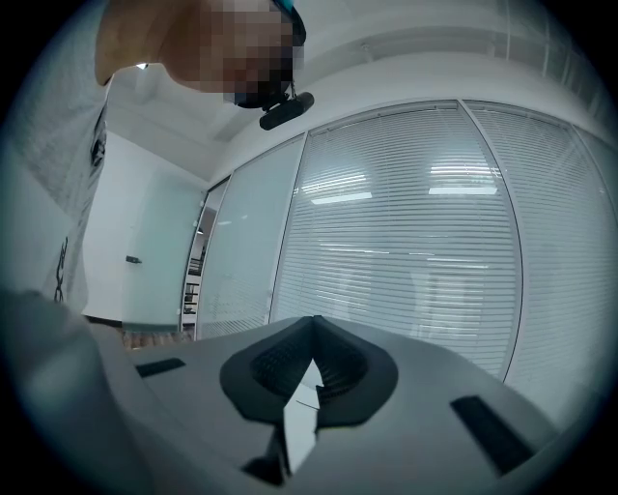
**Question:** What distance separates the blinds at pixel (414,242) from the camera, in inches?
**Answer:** 19.0 inches

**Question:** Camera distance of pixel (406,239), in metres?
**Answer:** 0.502 metres

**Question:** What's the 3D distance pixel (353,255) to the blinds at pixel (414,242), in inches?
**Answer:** 9.7 inches

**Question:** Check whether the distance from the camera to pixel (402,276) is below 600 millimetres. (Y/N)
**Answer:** Y

